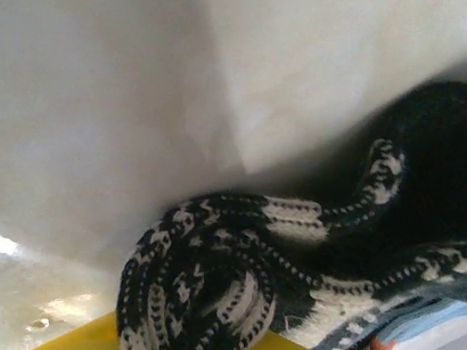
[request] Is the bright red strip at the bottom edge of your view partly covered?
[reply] The bright strip at the bottom edge is yellow, not red, and it is partly covered.
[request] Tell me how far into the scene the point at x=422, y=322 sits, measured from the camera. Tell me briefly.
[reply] Roughly 25.6cm from the viewpoint.
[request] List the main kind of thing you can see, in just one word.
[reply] Knitwear
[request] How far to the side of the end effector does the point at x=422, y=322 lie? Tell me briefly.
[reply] My estimate is 14.4cm to the right.
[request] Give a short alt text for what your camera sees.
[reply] Curled black-and-white patterned knit against a pale surface
